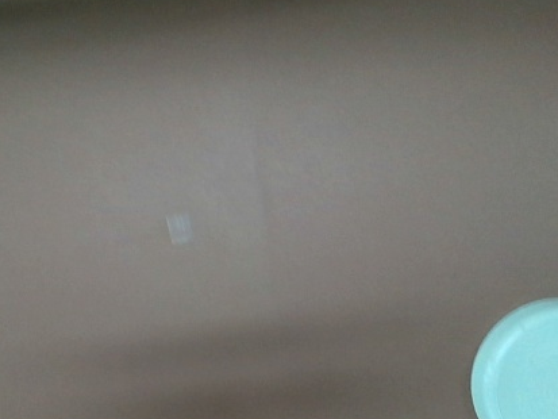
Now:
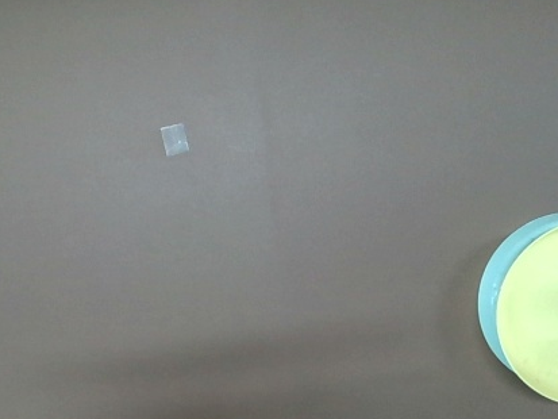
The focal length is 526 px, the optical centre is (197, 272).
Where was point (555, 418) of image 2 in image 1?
out of view
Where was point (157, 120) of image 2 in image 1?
[162, 209]
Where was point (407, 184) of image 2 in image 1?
[401, 271]
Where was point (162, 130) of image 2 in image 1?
[167, 219]
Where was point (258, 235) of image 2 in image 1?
[259, 318]
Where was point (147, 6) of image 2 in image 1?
[154, 103]
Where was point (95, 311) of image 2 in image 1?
[103, 388]
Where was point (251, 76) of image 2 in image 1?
[252, 169]
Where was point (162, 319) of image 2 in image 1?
[167, 396]
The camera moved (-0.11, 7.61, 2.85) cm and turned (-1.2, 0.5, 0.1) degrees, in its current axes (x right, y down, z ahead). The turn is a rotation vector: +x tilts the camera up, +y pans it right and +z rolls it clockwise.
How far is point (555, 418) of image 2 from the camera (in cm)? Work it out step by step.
In image 1: out of view, so can't triangulate
Depth ≈ 54.7 cm
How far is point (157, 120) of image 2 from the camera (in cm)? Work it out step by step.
In image 1: (162, 209)
Lens distortion: small
With the camera's turn undone = (162, 209) rotated by (1.2, -0.5, -0.1) degrees = (157, 198)
Disparity in y = 198 - 120 = 78 px
Pixels from centre = 198 - 272 = -74 px
Depth = (focal length × move down - pixels from centre × move ahead) / disparity = (526 × 7.61 - (-74) × 2.85) / 78 = (4002.86 - (-210.9)) / 78 = 4213.76 / 78 = 54.0 cm
